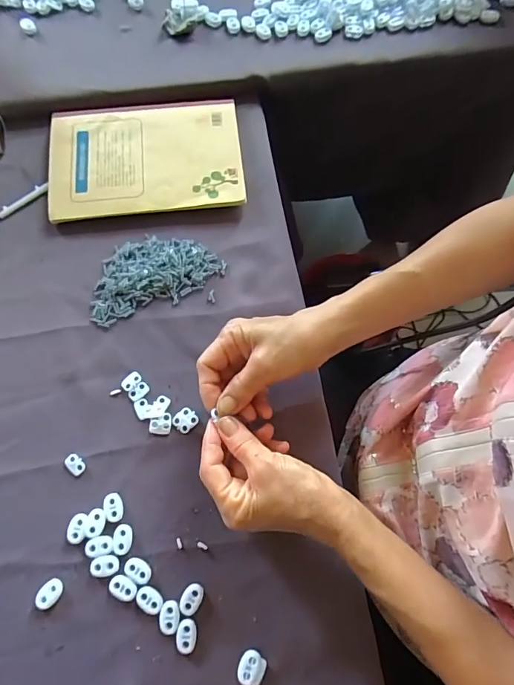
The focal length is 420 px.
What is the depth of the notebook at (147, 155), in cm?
45.6
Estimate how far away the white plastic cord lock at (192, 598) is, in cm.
33.2
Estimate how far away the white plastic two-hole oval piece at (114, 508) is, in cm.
35.3
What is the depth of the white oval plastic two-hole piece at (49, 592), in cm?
33.1
